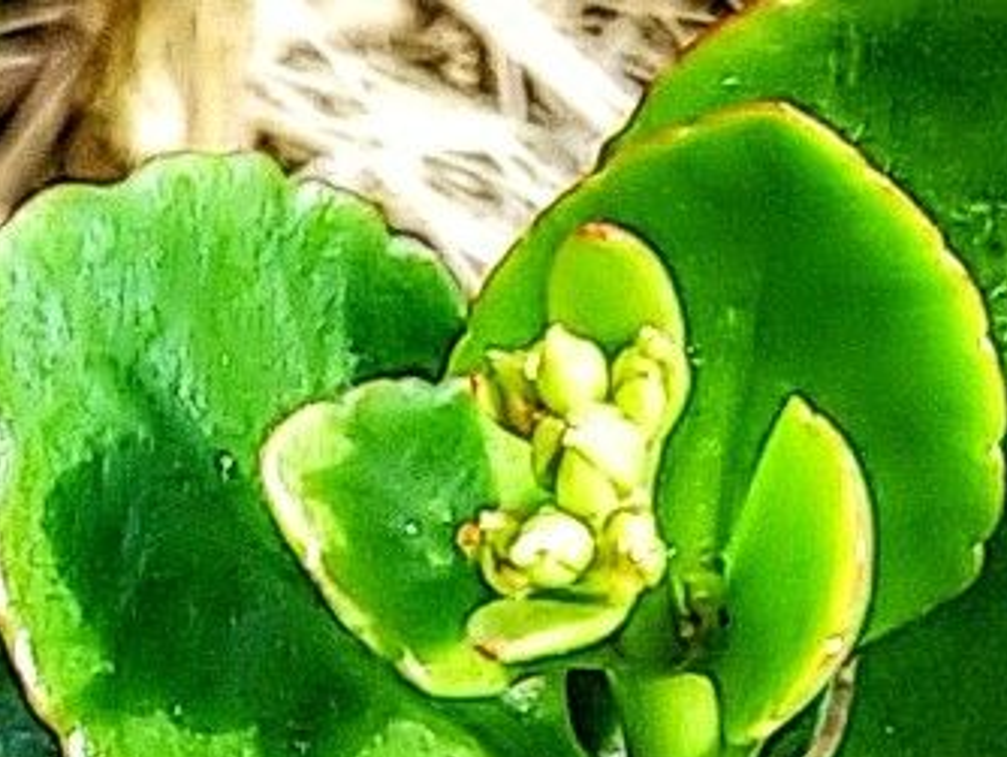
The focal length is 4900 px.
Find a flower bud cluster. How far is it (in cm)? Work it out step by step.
Pixel: (580, 462)
Endpoints: (559, 592), (601, 348)
Apparent size = √((601 - 559)² + (592 - 348)²) = 248 px
True size ≈ 1.8 cm
Distance from the camera = focal length × true size / apparent size = 4900 × 1.8 / 248 = 35.6 cm
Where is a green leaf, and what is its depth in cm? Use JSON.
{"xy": [194, 544], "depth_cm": 38.0}
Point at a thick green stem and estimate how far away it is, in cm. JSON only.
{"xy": [673, 755], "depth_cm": 38.7}
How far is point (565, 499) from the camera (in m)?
0.357
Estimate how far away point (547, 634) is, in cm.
35.5
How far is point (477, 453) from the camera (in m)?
0.370
